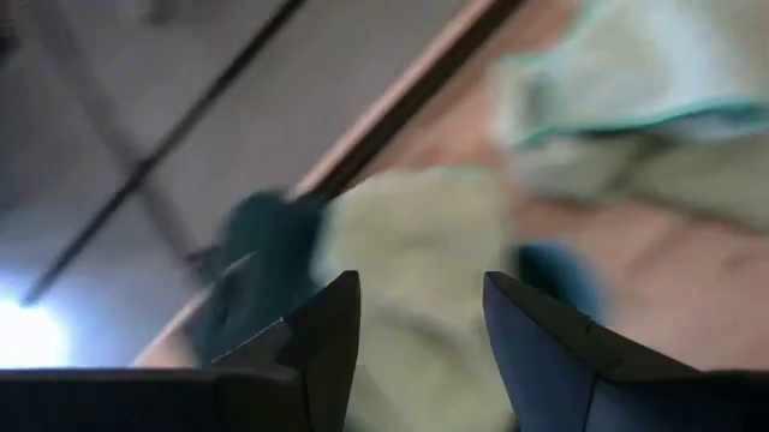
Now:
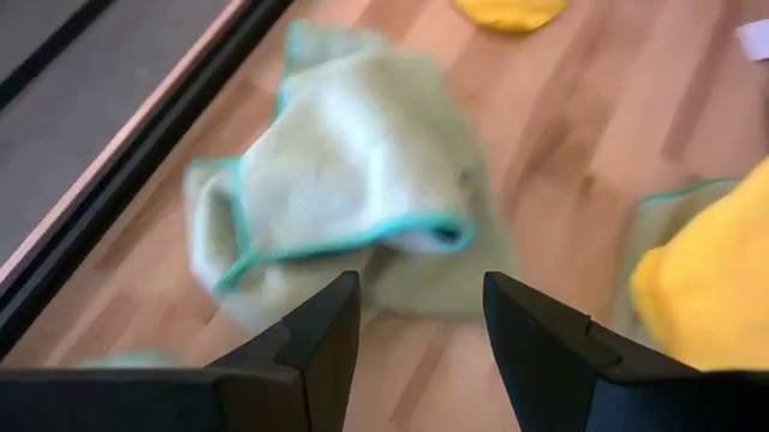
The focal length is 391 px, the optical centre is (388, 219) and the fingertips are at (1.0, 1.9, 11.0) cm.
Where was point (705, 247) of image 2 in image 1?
out of view
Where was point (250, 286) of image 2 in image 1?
[539, 149]
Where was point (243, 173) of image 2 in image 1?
[556, 65]
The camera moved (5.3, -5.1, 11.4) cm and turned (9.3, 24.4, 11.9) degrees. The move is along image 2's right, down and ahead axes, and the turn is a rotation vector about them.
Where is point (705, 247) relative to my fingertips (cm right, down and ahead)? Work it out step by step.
In image 1: out of view, so can't triangulate
Depth ≈ 21.5 cm
Right of the camera ≈ 17.7 cm
Down from the camera ≈ 1.6 cm
From the fingertips = (right, down, depth) − fingertips = (17.7, 1.6, 21.5) − (1.0, 1.9, 11.0) = (16.7, -0.3, 10.5) cm
Would the fingertips close on that exact spot? no
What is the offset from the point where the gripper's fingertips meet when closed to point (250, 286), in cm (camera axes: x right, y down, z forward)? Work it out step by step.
In image 1: (539, 149)
Lens distortion: small
Without the rotation = (539, 149) rotated by (-9.3, -24.4, -11.9) degrees = (356, 205)
Shift in x = 356 − 250 = 106 px
Pixels from centre = 356 − 388 = -32 px
Depth = (focal length × move right − pixels from centre × move ahead) ÷ shift = (391 × 5.3 − (-32) × 11.4) ÷ 106 = (2072.3 − (-364.8)) ÷ 106 = 2437.1 ÷ 106 = 23.0 cm
Right of the camera = (x − centre x) × depth ÷ focal length = (250 − 388) × 23.0 ÷ 391 = -8.1 cm
Down from the camera = (y − centre y) × depth ÷ focal length = (286 − 219) × 23.0 ÷ 391 = 3.9 cm
From the fingertips = (right, down, depth) − fingertips = (-8.1, 3.9, 23.0) − (1.0, 1.9, 11.0) = (-9.1, 2.0, 12.0) cm
Would the fingertips close on that exact spot? no
